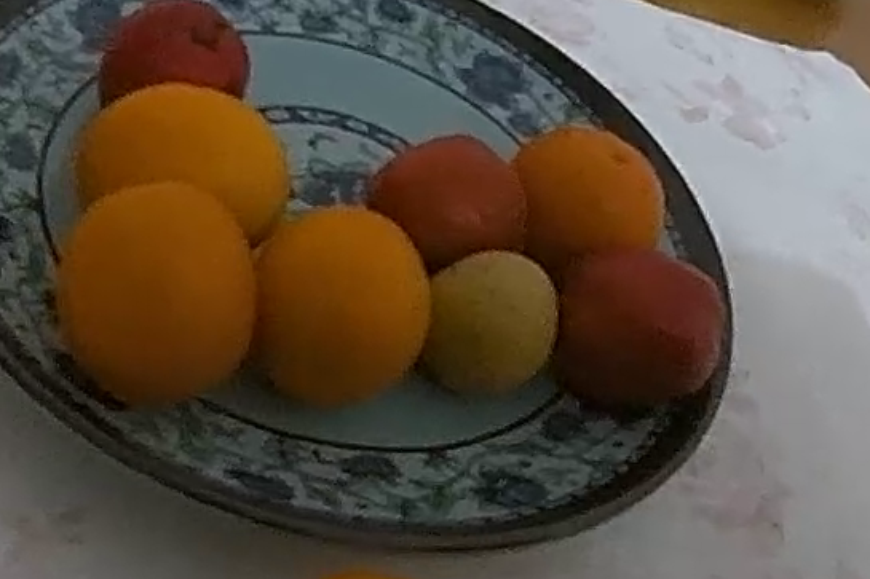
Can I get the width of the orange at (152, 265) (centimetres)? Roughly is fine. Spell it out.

Three centimetres

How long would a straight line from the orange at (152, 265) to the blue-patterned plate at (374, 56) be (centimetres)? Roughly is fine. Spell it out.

Thirteen centimetres

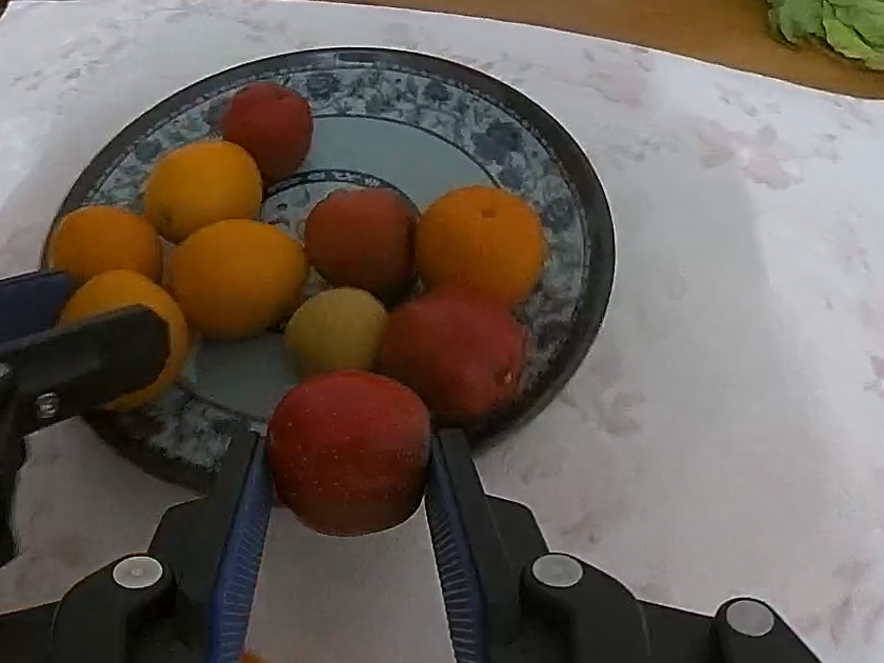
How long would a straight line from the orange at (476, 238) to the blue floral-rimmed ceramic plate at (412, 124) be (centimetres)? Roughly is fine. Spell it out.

Eight centimetres

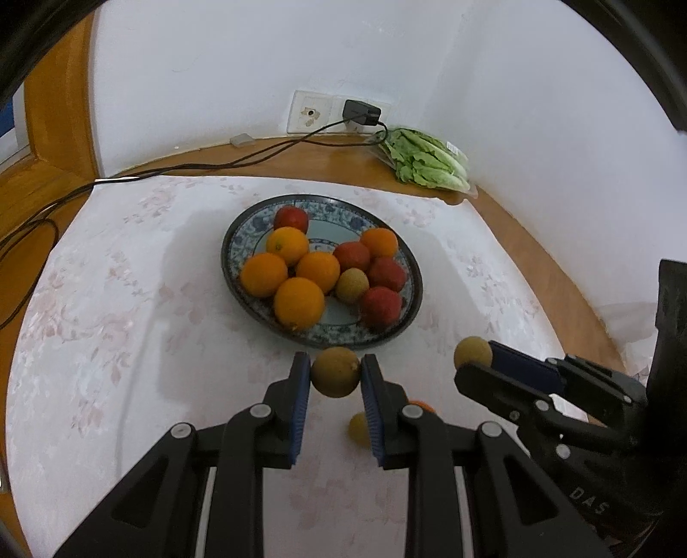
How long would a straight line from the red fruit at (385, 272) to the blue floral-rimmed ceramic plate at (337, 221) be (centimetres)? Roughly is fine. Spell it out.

Nine centimetres

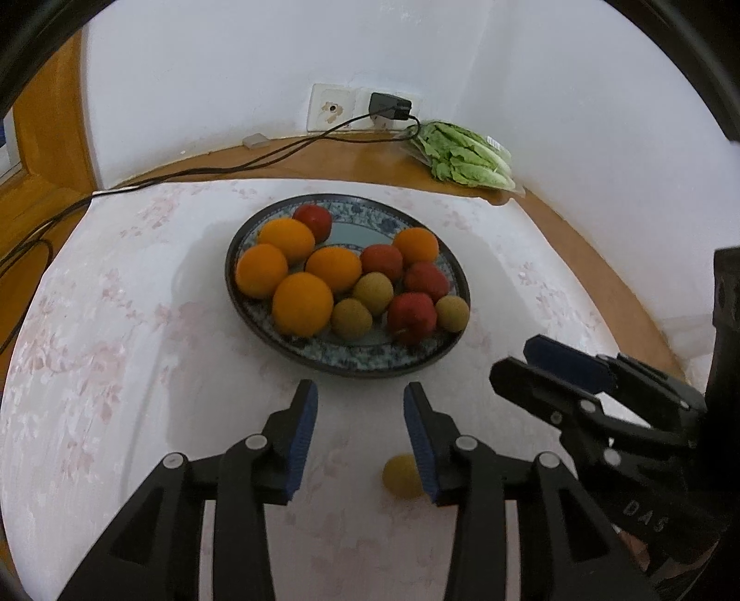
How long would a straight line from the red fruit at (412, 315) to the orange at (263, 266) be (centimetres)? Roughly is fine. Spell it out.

Nine centimetres

